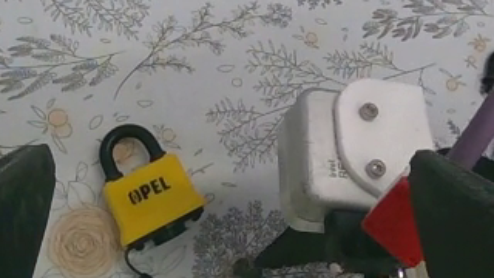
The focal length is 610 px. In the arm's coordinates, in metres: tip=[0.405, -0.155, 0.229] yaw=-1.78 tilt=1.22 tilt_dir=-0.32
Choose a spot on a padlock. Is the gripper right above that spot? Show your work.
Padlock: at (156, 200)
Where the gripper would land: (130, 231)
Error right in the picture ≈ 0.013 m
Error up in the picture ≈ 0.016 m
Picture right, in the arm's axes = (cos(yaw), sin(yaw)) = (cos(-1.78), sin(-1.78)) = (-0.208, -0.978)
Picture up, in the arm's axes = (-sin(yaw), cos(yaw)) = (0.978, -0.208)
Move = error right · picture right + error up · picture up = 0.013 · (-0.208, -0.978) + 0.016 · (0.978, -0.208) = (0.013, -0.016) m
New position = tip + move = (0.405, -0.155) + (0.013, -0.016) = (0.418, -0.171) m
Distance to move = √(0.013² + (-0.016)²) = 0.021 m
Lined up (within 0.02 m)? 0.021 ≥ 0.02, so no
